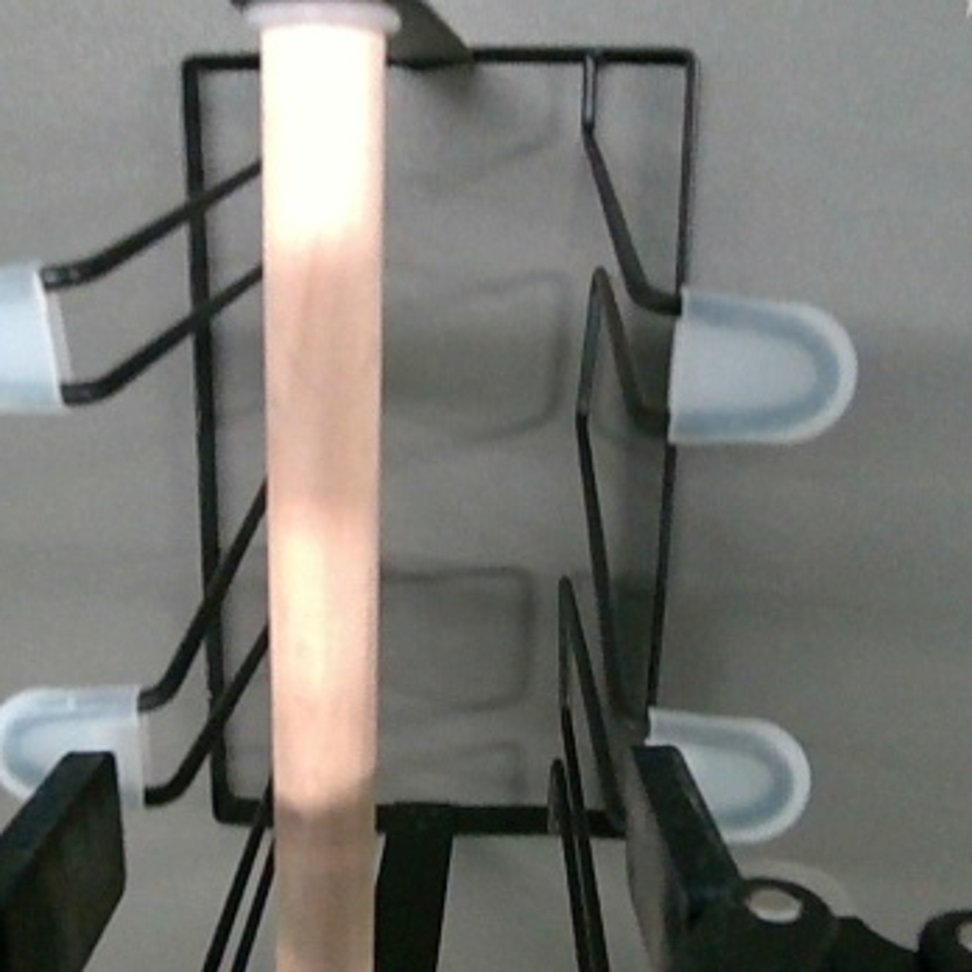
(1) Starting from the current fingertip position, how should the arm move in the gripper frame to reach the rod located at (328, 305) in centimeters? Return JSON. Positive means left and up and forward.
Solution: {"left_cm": 0.3, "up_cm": 7.9, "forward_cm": -3.7}
